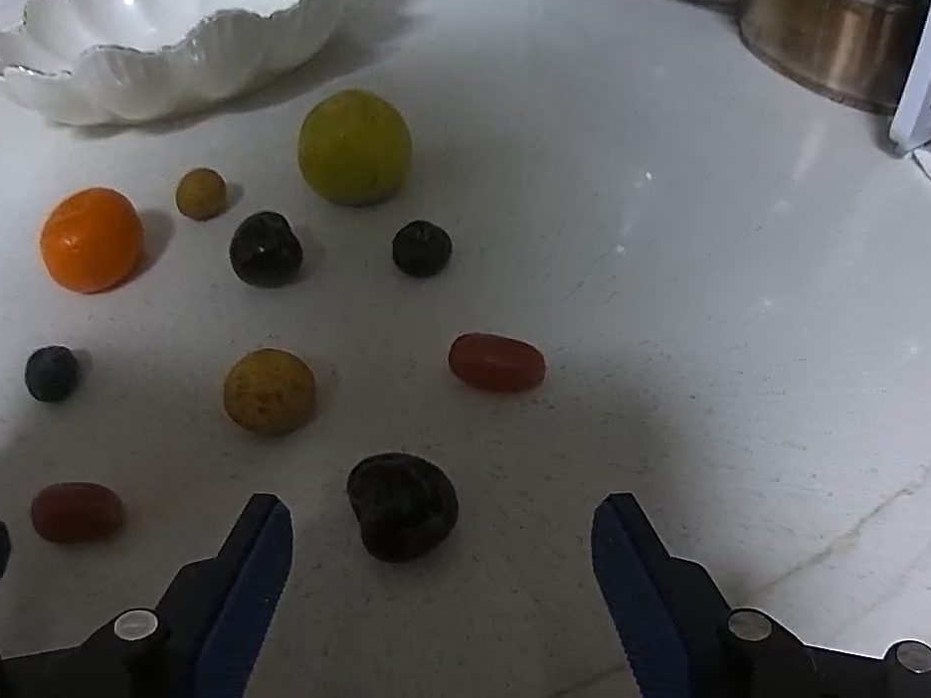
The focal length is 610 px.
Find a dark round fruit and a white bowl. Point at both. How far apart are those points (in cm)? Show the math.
Dark round fruit: pixel (402, 496), depth: about 14.8 cm
White bowl: pixel (97, 70), depth: about 24.6 cm
Difference across the image: about 23.3 cm
Depth difference = 24.6 - 14.8 = 9.8 cm
Distance = sqrt(difference across the image^2 + depth difference^2) = sqrt(23.3^2 + 9.8^2) = 25.3 cm
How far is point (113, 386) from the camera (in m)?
0.20
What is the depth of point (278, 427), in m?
0.18
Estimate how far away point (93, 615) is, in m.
0.14
